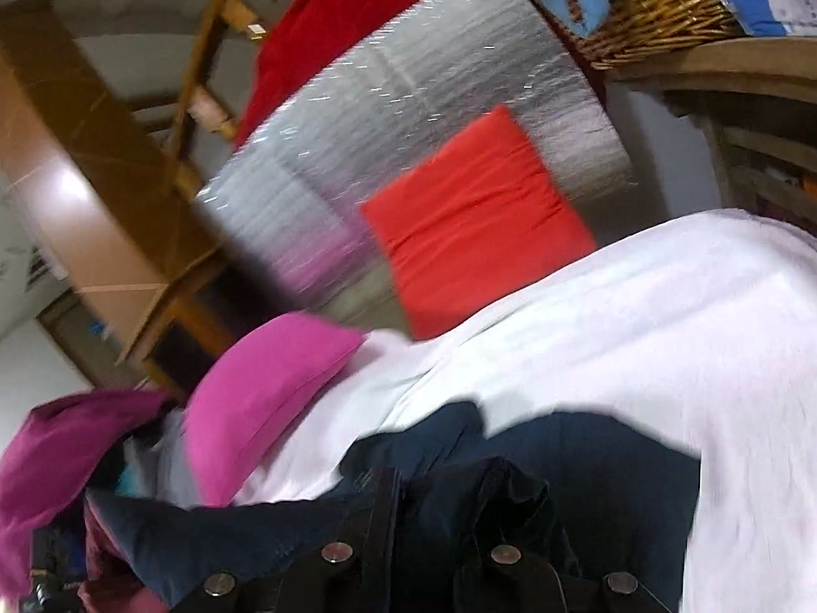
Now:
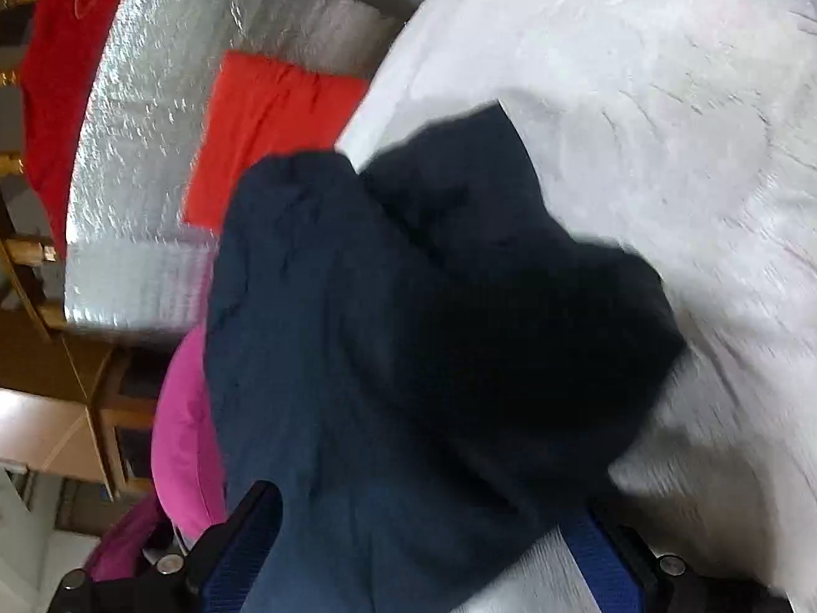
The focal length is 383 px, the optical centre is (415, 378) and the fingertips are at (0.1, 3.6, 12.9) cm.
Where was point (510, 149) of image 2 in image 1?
[671, 504]
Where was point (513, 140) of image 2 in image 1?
[684, 506]
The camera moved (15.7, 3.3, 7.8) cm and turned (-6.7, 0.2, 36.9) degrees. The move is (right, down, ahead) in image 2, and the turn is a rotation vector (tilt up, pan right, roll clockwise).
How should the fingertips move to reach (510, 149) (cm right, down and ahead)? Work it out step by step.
Same point in image 1: (671, 504)
Lens distortion: too large to triangulate
Depth ≈ 14.7 cm
Right of the camera ≈ 4.3 cm
Down from the camera ≈ -10.3 cm
Offset = (right, down, depth) - fingertips = (4.3, -10.3, 14.7) - (0.1, 3.6, 12.9) = (4.2, -13.9, 1.8) cm
Between the fingers? no
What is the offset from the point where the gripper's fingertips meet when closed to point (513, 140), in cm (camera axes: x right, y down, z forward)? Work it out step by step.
Same point in image 1: (684, 506)
Lens distortion: too large to triangulate
Depth ≈ 14.8 cm
Right of the camera ≈ 4.5 cm
Down from the camera ≈ -11.0 cm
Offset = (right, down, depth) - fingertips = (4.5, -11.0, 14.8) - (0.1, 3.6, 12.9) = (4.4, -14.6, 1.9) cm
Between the fingers? no
